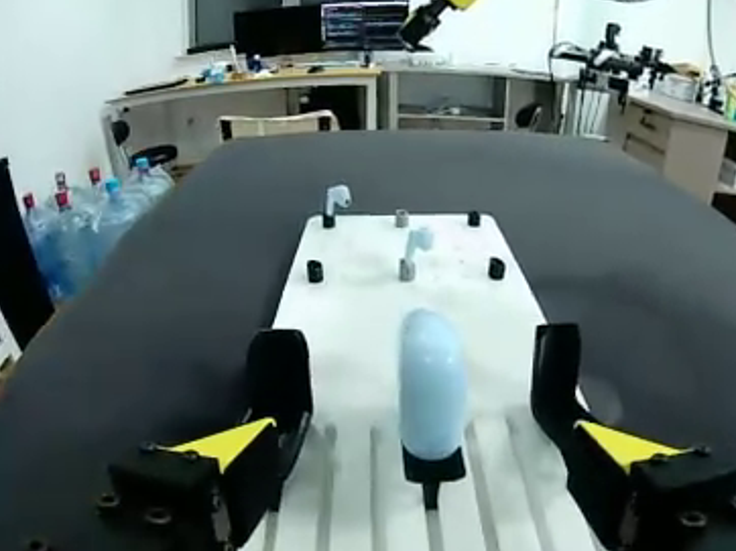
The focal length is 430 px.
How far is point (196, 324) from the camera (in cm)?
24.0
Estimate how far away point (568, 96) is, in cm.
230.5
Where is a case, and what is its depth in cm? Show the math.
Location: (432, 379)
Edge pixels: (399, 408), (466, 408)
Size in the image = 466 − 399 = 67 px
Physical size ≈ 2.2 cm
Depth = focal length × physical size ÷ size in the image = 430 × 2.2 ÷ 67 = 14.1 cm
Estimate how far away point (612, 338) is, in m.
0.24
